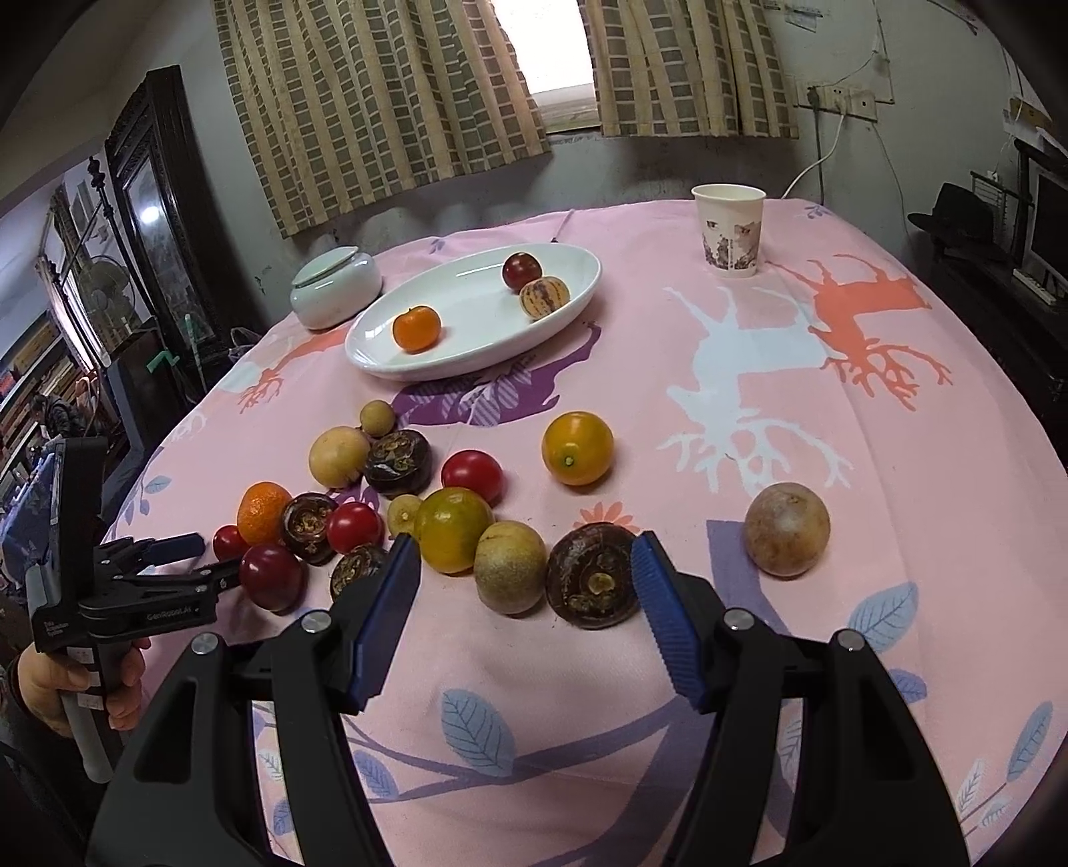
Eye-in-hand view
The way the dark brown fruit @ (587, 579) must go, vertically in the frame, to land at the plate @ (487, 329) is up.
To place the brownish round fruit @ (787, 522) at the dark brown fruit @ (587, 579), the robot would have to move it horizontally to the left in the image.
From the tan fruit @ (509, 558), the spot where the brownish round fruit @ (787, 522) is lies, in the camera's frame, 111 mm to the right, 12 mm up and 14 mm back.
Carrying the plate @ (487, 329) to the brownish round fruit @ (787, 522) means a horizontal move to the right in the frame.
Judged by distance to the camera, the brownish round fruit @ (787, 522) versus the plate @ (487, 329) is closer.
